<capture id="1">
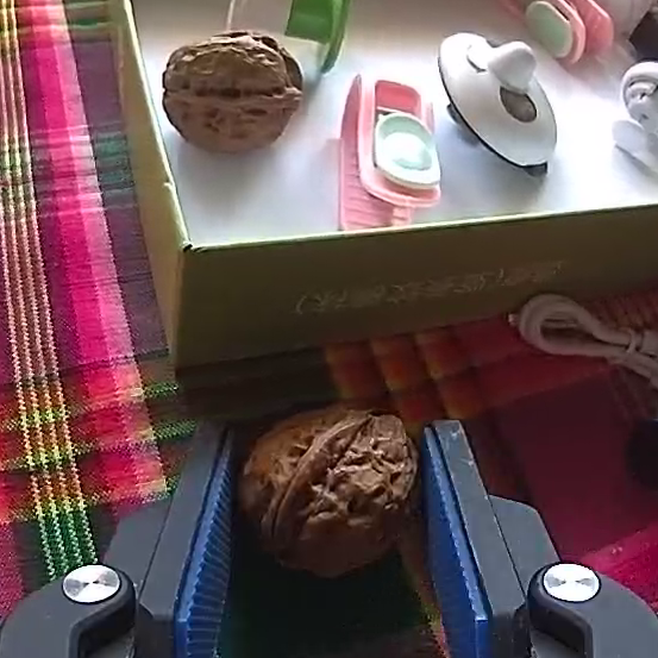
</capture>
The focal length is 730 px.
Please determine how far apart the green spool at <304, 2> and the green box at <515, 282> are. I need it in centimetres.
about 9.1 cm
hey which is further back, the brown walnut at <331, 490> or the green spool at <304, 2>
the green spool
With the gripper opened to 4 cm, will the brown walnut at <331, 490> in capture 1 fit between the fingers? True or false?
true
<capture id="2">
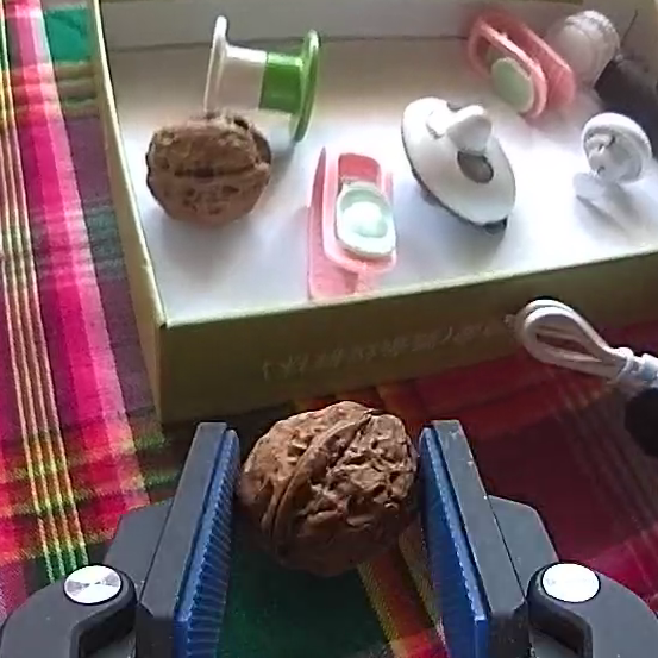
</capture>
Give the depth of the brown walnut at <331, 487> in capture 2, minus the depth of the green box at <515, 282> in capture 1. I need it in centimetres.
-4.4 cm
